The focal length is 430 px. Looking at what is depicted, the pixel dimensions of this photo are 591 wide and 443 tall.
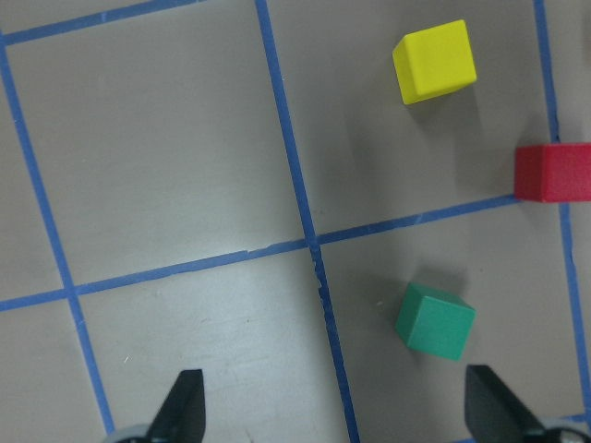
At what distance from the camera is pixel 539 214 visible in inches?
16.03

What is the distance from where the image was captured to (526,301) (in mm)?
417

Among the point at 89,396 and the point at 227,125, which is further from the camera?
the point at 89,396

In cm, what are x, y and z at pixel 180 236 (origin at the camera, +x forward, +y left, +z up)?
(40.5, 11.1, -1.3)

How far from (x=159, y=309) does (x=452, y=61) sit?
34.2cm

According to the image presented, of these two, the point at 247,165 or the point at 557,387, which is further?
the point at 557,387

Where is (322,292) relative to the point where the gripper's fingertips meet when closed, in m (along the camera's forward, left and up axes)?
(0.253, -0.011, -0.009)

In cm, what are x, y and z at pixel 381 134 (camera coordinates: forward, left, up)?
(39.5, -7.7, 8.2)

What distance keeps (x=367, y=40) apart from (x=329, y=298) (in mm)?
241

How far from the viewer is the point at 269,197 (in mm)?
402

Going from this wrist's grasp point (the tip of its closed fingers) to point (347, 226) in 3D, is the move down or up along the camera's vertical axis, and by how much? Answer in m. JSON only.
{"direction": "up", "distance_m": 0.054}

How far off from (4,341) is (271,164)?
0.314m

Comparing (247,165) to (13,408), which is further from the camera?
(13,408)

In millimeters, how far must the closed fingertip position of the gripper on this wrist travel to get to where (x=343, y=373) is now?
281

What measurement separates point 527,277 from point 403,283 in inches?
4.76

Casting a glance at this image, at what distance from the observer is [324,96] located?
390 mm

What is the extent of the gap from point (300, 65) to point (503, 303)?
0.298m

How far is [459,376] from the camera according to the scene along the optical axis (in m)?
0.426

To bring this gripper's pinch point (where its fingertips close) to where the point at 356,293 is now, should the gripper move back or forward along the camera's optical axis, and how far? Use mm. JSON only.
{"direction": "forward", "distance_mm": 253}

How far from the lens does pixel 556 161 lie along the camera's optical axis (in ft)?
1.159

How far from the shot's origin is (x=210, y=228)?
1.327 ft

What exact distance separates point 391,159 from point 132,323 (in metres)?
0.293

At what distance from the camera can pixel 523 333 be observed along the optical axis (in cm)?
42.1

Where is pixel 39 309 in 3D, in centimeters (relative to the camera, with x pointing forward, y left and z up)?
(41.3, 25.0, -8.4)

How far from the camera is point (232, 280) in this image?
1.348 ft
